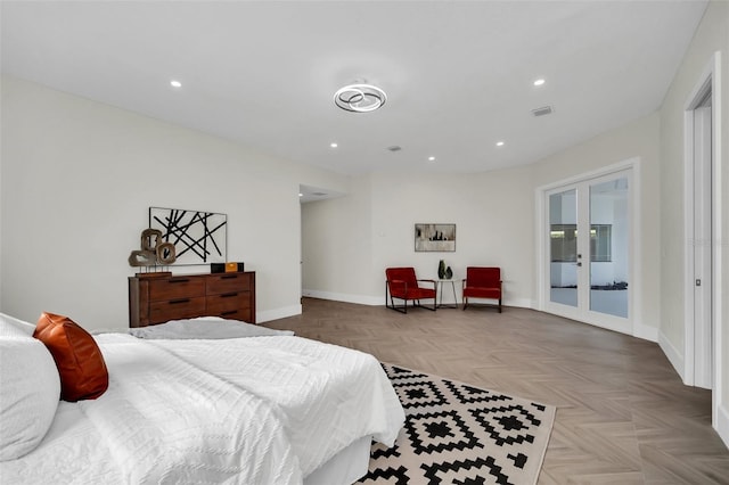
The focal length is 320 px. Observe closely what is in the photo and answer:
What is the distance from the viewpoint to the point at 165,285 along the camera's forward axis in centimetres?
368

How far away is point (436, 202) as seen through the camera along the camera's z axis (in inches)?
270

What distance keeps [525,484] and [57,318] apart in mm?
2372

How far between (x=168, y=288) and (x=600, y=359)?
16.0ft

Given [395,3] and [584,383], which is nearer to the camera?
[395,3]

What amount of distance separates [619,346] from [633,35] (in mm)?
3309

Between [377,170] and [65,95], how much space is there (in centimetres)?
474

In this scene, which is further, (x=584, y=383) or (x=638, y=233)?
(x=638, y=233)

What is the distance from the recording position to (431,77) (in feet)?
10.00

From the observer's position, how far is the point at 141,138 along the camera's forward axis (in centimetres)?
385

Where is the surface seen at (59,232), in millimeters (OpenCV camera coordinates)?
(-3106, -99, 3232)

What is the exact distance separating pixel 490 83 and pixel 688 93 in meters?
1.62

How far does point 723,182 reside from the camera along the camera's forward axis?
6.57ft

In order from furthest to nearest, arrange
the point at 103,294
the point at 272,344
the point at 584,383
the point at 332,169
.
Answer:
the point at 332,169, the point at 103,294, the point at 584,383, the point at 272,344

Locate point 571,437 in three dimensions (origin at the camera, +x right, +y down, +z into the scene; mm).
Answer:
(1319, 1246, 2023)

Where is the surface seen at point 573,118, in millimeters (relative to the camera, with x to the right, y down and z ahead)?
(2680, -1585, 4066)

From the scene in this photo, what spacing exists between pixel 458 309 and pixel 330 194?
3.62 m

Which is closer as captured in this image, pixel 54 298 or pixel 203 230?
pixel 54 298

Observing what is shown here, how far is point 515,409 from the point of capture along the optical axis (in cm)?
236

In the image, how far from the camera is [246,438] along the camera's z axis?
1.09 m

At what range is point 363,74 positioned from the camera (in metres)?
2.99

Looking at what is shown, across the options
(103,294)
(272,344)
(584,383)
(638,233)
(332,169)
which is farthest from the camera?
(332,169)

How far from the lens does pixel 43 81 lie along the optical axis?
310 centimetres
